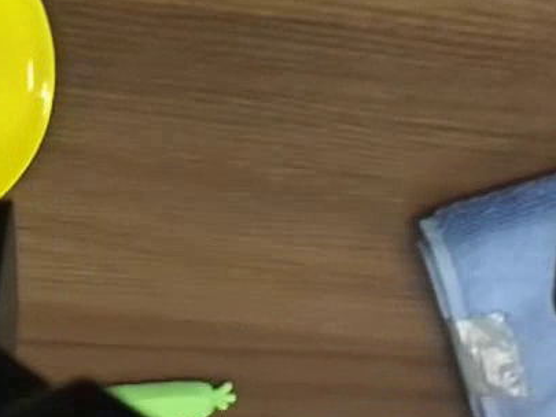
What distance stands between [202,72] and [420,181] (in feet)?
0.399

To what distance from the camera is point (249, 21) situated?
47.5 cm

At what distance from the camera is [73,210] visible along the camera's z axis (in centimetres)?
50.4

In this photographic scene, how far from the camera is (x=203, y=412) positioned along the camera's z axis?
0.540 meters

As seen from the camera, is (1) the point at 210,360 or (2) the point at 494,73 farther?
(1) the point at 210,360

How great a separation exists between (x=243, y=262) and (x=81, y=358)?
0.101 m

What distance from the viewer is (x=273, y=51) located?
1.581 ft

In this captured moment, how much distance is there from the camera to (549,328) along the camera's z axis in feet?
1.744

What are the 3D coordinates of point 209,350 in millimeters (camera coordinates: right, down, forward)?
(-37, 75, 540)

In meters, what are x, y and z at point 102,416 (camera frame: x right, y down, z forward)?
(-0.016, 0.019, 0.094)

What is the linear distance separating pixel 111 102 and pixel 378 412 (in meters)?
0.221

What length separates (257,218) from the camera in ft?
1.688

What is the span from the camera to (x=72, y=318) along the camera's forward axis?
0.526m

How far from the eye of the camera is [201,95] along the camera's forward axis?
0.487 meters

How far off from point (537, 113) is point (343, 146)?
3.63 inches

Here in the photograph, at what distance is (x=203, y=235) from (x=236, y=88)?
0.260 feet

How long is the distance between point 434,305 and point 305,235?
77 mm

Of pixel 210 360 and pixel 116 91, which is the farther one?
pixel 210 360

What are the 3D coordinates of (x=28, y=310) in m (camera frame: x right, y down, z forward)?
(-0.131, 0.054, 0.521)

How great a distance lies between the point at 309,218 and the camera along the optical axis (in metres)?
0.517
